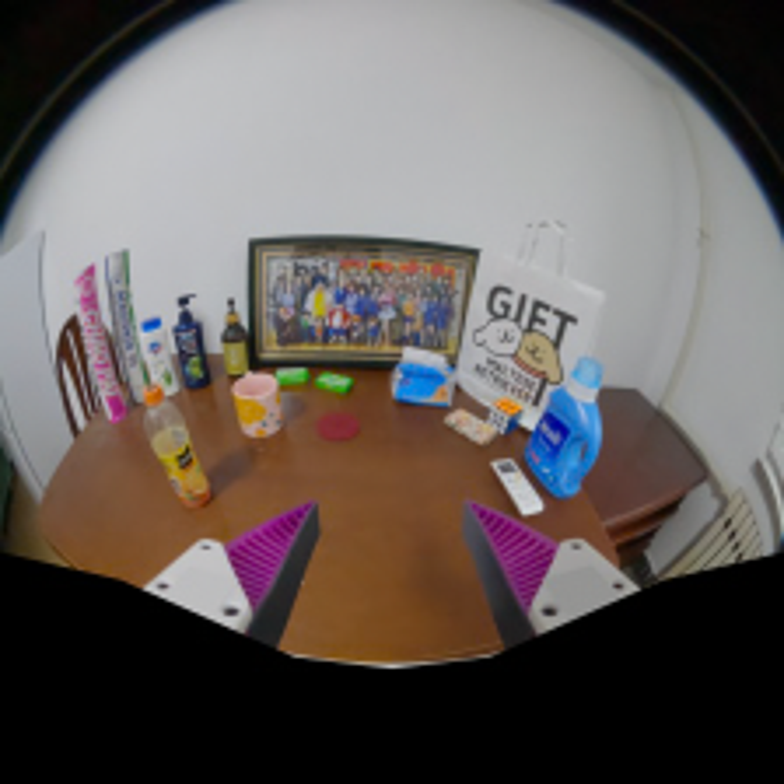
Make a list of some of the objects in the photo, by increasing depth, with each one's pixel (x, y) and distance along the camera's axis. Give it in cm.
orange soda bottle: [166, 428], 31.6 cm
blue detergent bottle: [561, 449], 47.0 cm
white remote control: [523, 495], 47.3 cm
pink mug: [257, 397], 51.8 cm
dark blue pump bottle: [187, 334], 59.8 cm
white gift bag: [526, 327], 60.5 cm
red round coaster: [334, 428], 61.3 cm
green glass bottle: [236, 341], 68.5 cm
blue tissue pack: [414, 383], 71.2 cm
green small box: [334, 383], 72.6 cm
green small box: [288, 376], 73.6 cm
framed group photo: [337, 302], 77.3 cm

